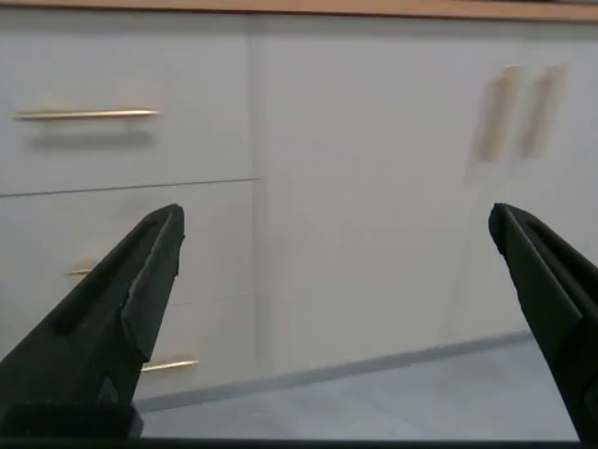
[request] What is the range offset of point column 513, row 395 behind point column 403, row 106 in inches? Return JSON.
[reply] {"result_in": 12.8}
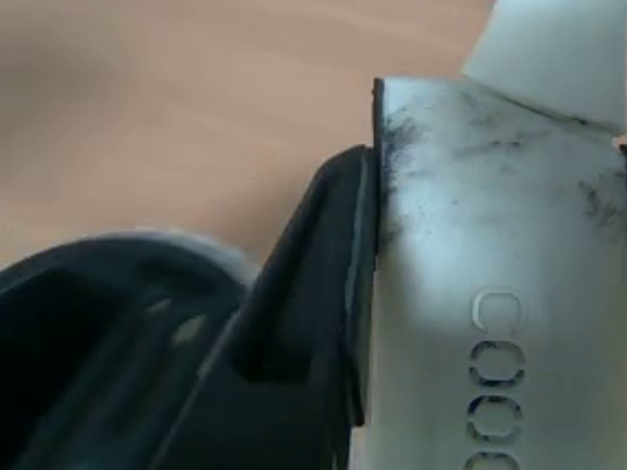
[request] What is the range offset of point column 258, row 241 behind point column 494, row 169 in inches? Return JSON.
[reply] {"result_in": 16.4}
